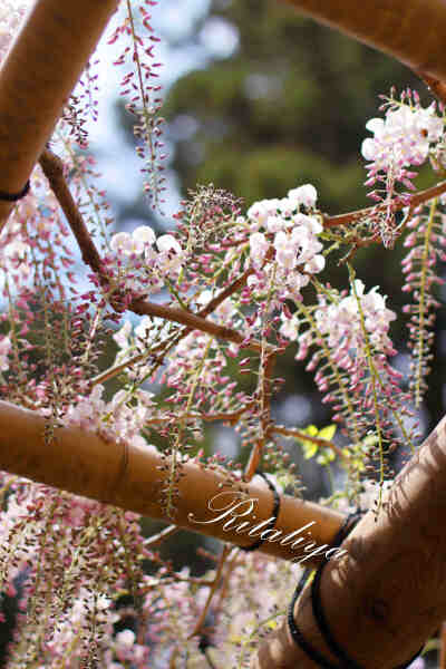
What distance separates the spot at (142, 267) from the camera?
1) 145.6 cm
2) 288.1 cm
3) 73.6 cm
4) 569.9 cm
3
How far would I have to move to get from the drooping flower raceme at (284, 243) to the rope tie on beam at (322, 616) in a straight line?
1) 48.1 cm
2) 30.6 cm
2
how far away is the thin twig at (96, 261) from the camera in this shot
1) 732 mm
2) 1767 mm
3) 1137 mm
1
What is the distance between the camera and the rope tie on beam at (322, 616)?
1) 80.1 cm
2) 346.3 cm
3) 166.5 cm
1
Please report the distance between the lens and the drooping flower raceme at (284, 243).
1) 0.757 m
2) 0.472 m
1
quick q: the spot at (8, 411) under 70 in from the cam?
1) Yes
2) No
1
